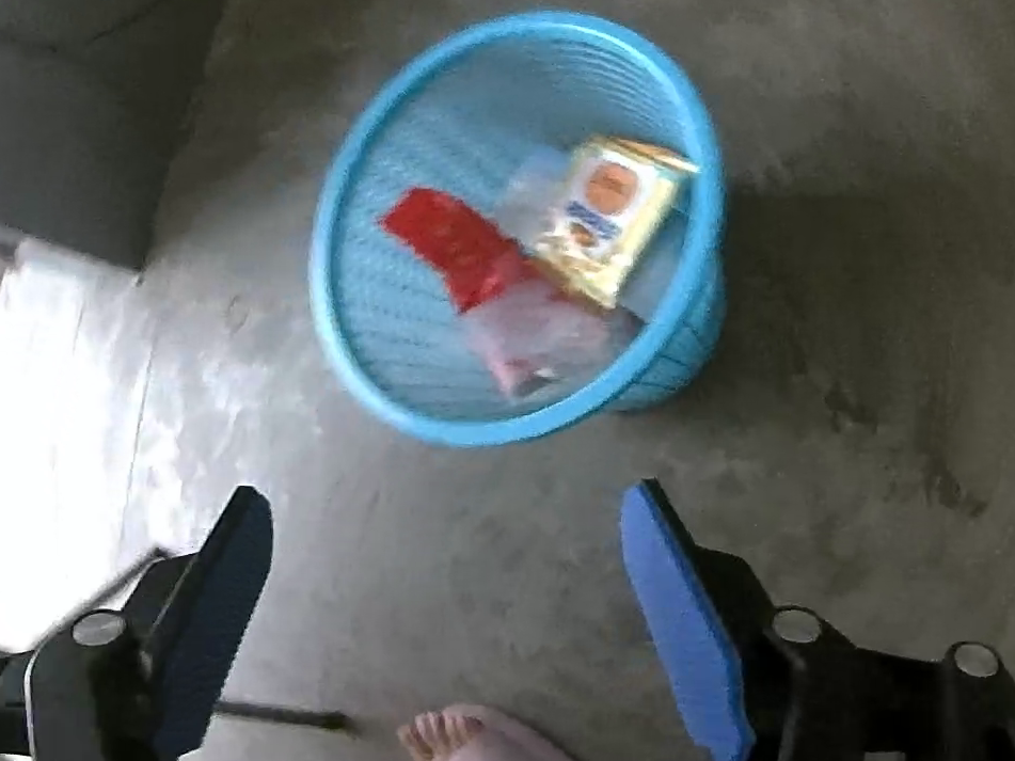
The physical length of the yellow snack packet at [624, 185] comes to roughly 10.2 centimetres.
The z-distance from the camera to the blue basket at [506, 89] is 42.1 centimetres.
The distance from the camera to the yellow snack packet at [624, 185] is 38.6 centimetres.
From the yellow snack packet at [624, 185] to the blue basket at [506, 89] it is 10.7 centimetres.
